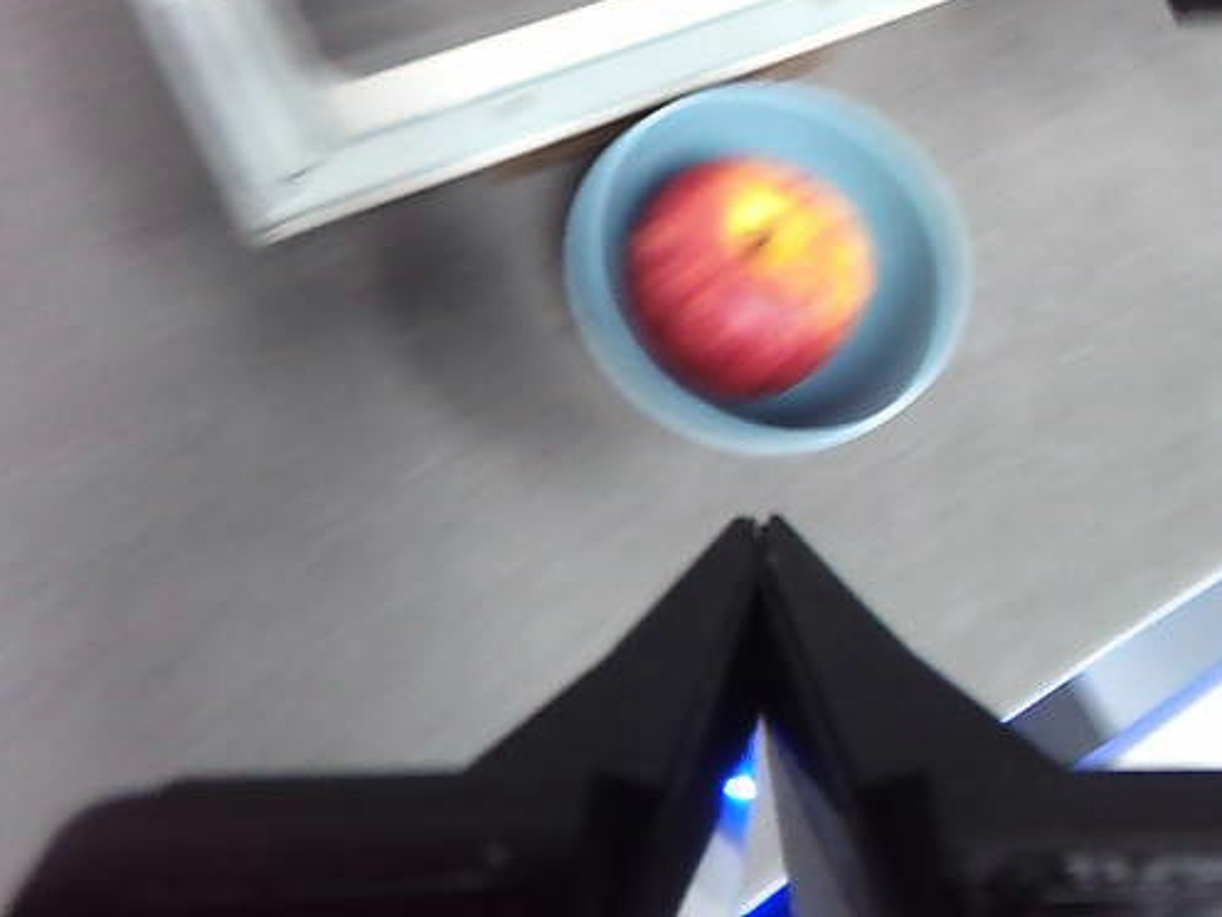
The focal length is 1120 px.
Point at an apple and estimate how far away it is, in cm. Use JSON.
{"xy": [747, 262], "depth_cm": 33.3}
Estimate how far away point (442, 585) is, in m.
0.344
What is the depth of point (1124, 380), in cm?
41.6
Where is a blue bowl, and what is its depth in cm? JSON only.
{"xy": [797, 126], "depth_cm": 37.1}
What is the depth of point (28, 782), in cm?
30.5
